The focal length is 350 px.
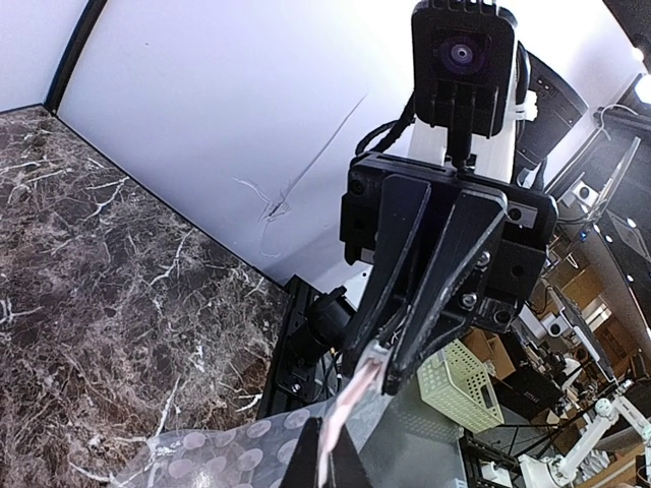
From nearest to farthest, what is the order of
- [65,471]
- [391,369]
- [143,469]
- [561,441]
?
1. [391,369]
2. [65,471]
3. [143,469]
4. [561,441]

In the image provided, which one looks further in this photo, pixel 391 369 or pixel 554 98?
pixel 554 98

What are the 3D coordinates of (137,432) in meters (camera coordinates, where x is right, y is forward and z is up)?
(-0.195, 0.307, -0.204)

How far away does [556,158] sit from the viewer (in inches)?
23.46

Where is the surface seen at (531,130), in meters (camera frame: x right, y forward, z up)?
(0.126, 0.170, 0.067)

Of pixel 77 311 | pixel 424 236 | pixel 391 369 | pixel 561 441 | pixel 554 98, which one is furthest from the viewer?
pixel 561 441

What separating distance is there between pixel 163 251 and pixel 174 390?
25.2 centimetres

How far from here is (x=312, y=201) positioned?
0.695 m

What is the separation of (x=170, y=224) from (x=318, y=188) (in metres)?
0.295

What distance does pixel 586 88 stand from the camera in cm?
52.4

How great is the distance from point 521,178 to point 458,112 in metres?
0.106

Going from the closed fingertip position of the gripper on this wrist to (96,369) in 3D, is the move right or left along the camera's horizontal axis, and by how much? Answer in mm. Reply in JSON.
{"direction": "left", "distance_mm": 255}

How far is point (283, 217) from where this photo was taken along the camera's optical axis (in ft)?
2.347

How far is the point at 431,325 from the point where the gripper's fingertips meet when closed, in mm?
45

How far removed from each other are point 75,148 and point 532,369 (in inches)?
143.70

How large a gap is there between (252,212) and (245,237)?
5.9 centimetres

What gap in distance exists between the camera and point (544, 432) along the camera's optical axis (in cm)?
269.3

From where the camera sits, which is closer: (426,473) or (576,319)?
(576,319)

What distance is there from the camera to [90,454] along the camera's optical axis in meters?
0.252

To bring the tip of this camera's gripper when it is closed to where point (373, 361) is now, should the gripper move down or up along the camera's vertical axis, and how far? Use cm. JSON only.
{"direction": "up", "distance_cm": 1.9}

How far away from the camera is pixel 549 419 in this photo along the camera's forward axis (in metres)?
2.903

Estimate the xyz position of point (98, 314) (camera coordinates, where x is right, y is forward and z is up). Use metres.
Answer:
(-0.279, 0.379, -0.089)

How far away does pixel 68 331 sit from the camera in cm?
33.2

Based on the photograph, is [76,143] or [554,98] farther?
[76,143]

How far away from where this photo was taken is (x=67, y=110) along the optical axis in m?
0.636

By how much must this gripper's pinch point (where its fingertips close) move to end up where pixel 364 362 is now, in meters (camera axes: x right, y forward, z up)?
(0.012, 0.007, 0.019)

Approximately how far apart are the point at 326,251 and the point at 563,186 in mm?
536
